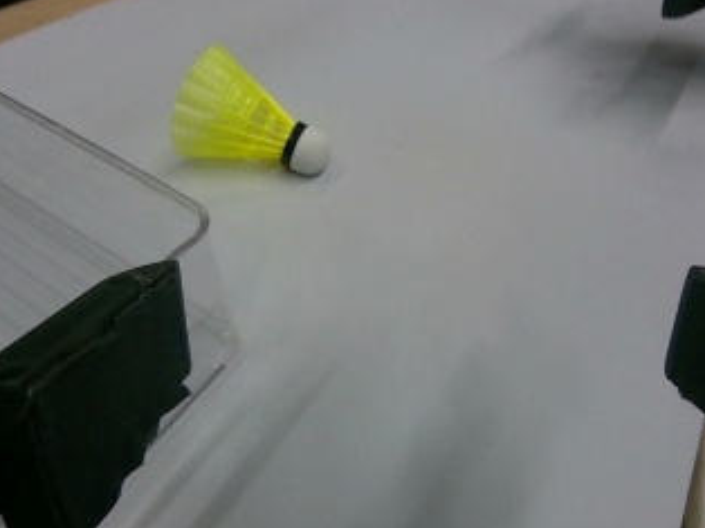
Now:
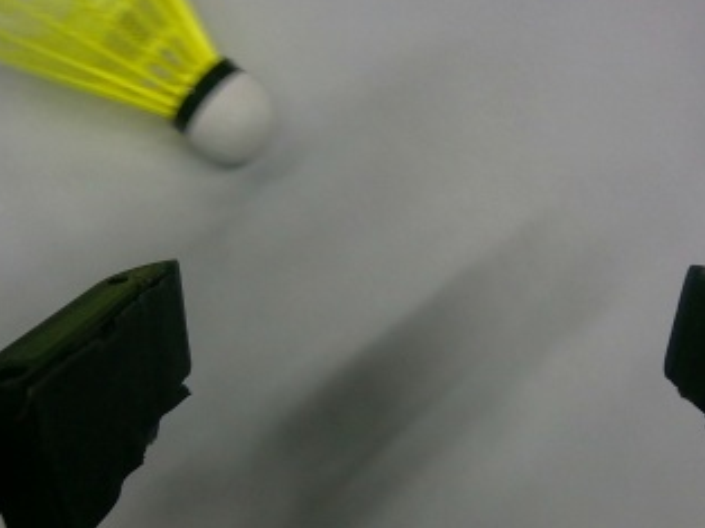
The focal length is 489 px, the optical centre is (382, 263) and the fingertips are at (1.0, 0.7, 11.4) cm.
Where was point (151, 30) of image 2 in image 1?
[264, 118]
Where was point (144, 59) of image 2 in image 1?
[264, 132]
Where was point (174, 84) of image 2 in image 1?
[279, 140]
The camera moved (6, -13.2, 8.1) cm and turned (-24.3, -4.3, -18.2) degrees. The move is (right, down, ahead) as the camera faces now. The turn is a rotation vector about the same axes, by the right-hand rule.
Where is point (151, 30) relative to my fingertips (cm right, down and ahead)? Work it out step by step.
In image 1: (264, 118)
Lens distortion: small
Without the rotation = (264, 118) rotated by (24.3, 4.3, 18.2) degrees = (378, -187)
Shift in x = 378 - 151 = 227 px
Pixels from centre = 378 - 382 = -4 px
Depth = (focal length × move right - pixels from centre × move ahead) / shift = (489 × 6 - (-4) × 8.1) / 227 = (2934 - (-32.4)) / 227 = 2966.4 / 227 = 13.1 cm
Right of the camera = (x - centre x) × depth / focal length = (151 - 382) × 13.1 / 489 = -6.2 cm
Down from the camera = (y - centre y) × depth / focal length = (30 - 263) × 13.1 / 489 = -6.2 cm
From the fingertips = (right, down, depth) - fingertips = (-6.2, -6.2, 13.1) - (1.0, 0.7, 11.4) = (-7.2, -6.9, 1.7) cm
Between the fingers? no
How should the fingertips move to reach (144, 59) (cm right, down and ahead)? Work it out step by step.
In image 1: (264, 132)
Lens distortion: small
Without the rotation = (264, 132) rotated by (24.3, 4.3, 18.2) degrees = (373, -165)
Shift in x = 373 - 144 = 229 px
Pixels from centre = 373 - 382 = -9 px
Depth = (focal length × move right - pixels from centre × move ahead) / shift = (489 × 6 - (-9) × 8.1) / 229 = (2934 - (-72.9)) / 229 = 3006.9 / 229 = 13.1 cm
Right of the camera = (x - centre x) × depth / focal length = (144 - 382) × 13.1 / 489 = -6.4 cm
Down from the camera = (y - centre y) × depth / focal length = (59 - 263) × 13.1 / 489 = -5.5 cm
From the fingertips = (right, down, depth) - fingertips = (-6.4, -5.5, 13.1) - (1.0, 0.7, 11.4) = (-7.4, -6.2, 1.7) cm
Between the fingers? no
